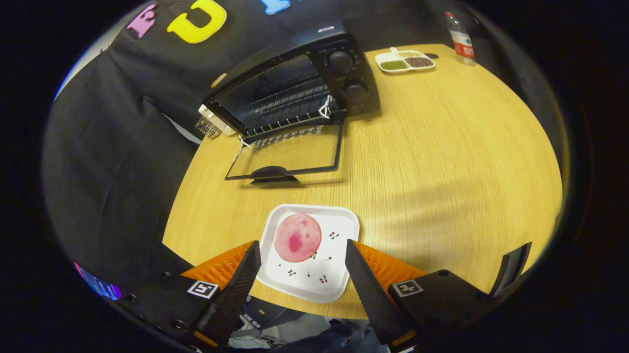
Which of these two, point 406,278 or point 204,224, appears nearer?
point 406,278

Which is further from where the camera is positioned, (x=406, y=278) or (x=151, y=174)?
(x=151, y=174)

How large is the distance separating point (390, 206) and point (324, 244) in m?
0.105

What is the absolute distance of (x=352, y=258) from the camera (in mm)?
122

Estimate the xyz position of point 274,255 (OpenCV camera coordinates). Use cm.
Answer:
(-6.1, 14.3, 25.4)

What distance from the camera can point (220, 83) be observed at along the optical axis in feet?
0.997

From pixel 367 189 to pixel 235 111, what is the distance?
34.6 cm

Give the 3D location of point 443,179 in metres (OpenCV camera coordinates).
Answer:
(0.166, 0.004, 0.188)

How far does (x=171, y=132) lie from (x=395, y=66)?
3.733ft

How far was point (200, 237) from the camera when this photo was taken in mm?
385

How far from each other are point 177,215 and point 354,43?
2.542 feet

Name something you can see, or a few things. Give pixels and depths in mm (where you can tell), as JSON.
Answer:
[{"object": "water bottle", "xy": [461, 39]}, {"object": "divided snack dish", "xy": [404, 61], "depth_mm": 315}, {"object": "wire rack", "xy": [290, 107]}, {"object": "round pink slice", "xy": [297, 237], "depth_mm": 248}, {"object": "wooden table", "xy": [444, 162], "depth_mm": 195}, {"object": "toaster oven", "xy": [301, 88]}]

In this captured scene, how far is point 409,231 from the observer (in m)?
0.184

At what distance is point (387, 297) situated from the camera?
62mm

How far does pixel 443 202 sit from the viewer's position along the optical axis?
0.177 metres

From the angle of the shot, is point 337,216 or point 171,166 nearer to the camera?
point 337,216

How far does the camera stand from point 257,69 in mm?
224

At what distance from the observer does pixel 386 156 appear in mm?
247
